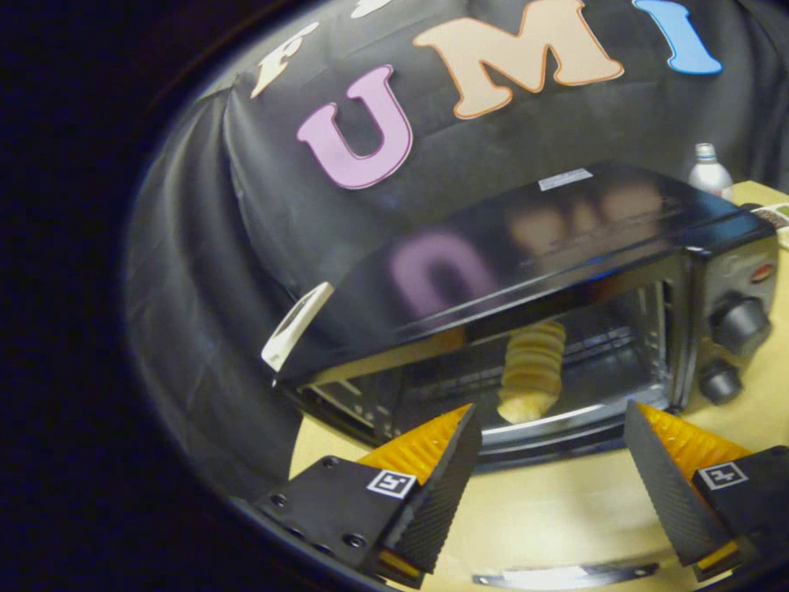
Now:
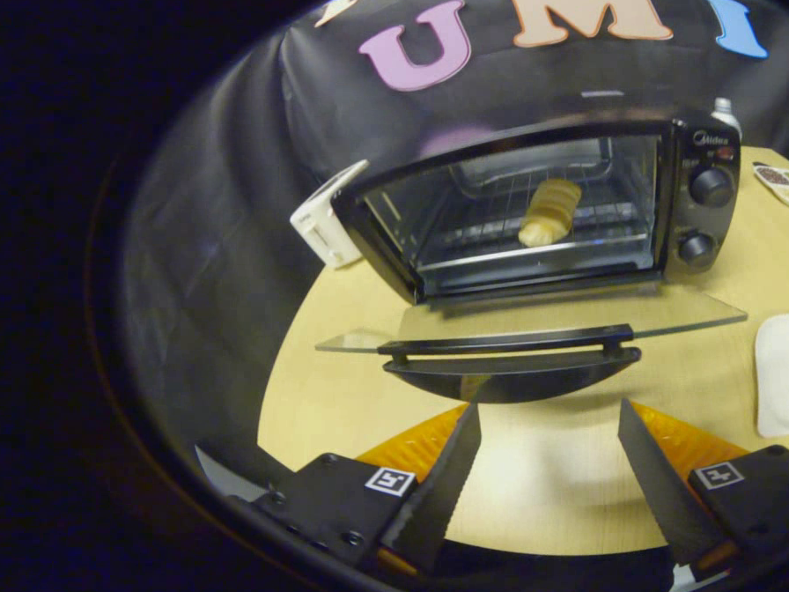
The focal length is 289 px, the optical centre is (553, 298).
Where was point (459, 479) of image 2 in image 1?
on the gripper
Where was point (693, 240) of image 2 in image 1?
[718, 378]
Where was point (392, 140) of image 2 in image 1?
[354, 250]
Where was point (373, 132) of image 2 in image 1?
[333, 240]
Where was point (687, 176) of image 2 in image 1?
[709, 322]
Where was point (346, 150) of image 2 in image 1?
[310, 263]
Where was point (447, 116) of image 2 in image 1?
[404, 217]
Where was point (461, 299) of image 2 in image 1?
hidden
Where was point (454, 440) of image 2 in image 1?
on the gripper
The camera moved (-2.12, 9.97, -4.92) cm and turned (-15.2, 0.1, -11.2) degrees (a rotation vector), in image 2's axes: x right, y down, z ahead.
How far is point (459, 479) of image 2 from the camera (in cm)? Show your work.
Match in image 1: it moves with the camera, so can't triangulate
Estimated depth ~ 9.2 cm
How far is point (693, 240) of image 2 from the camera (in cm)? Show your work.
Match in image 1: (718, 378)
Lens distortion: too large to triangulate
Estimated depth ~ 23.7 cm
